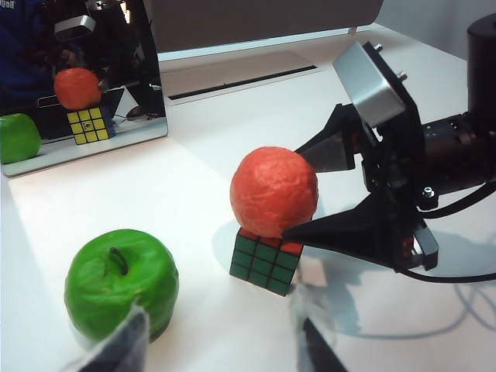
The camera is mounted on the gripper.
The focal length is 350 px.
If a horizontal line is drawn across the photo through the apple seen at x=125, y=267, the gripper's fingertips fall below it.
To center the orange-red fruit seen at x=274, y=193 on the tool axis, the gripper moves 2.2cm right and 5.0cm down.
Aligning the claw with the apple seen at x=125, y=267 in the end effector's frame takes 8.4cm left and 9.3cm down.
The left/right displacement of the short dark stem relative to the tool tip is 8.8cm left.
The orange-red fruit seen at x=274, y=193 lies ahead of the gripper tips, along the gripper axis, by 15.9cm.
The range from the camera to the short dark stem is 24.2cm.
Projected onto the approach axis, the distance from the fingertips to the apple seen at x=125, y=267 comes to 12.6cm.
